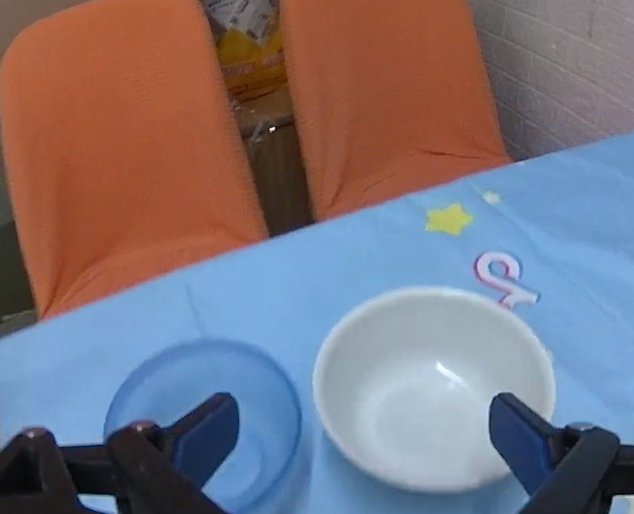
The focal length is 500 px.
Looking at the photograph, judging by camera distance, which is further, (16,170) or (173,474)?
(16,170)

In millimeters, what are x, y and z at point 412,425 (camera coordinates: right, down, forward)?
(50, 91, 254)

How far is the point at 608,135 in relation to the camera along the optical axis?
76.3 cm

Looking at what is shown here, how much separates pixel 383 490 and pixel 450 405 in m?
0.063

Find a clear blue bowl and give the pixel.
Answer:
(263, 431)

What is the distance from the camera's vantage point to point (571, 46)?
770mm

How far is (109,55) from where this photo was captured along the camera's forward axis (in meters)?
0.624

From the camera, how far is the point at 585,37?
72.7 centimetres

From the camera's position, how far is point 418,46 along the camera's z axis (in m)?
0.792

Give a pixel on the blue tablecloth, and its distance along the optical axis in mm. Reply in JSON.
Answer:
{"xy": [630, 251], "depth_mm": 335}

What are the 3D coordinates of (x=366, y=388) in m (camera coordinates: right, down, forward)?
(0.026, 0.071, 0.262)

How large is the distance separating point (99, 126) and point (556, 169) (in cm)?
59.7

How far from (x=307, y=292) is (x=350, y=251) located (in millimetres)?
50

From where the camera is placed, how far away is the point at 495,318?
0.248 metres

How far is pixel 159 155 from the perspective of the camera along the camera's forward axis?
69.1 cm

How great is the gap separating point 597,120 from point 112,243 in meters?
0.860

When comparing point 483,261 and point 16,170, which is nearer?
point 483,261

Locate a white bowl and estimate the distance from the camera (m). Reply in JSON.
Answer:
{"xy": [434, 386], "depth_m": 0.271}

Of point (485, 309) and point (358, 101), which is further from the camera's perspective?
point (358, 101)

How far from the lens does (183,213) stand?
73.5cm
